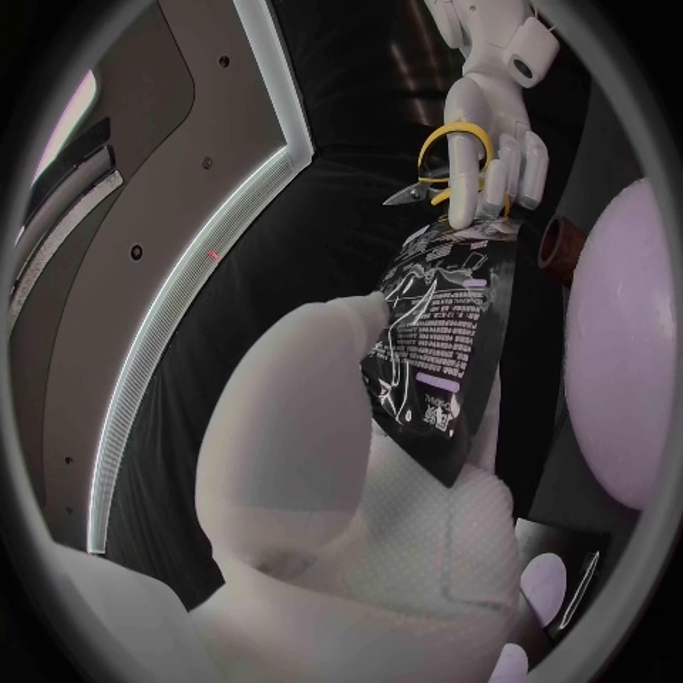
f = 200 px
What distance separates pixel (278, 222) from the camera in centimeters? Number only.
105.6

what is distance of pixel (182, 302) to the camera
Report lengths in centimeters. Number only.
95.2

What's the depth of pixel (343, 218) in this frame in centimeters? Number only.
92.6

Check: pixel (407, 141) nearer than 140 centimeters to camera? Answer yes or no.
Yes

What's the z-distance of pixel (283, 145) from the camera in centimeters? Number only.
102.4

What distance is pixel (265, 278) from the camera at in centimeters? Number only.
91.0

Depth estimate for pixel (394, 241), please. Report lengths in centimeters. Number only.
79.0

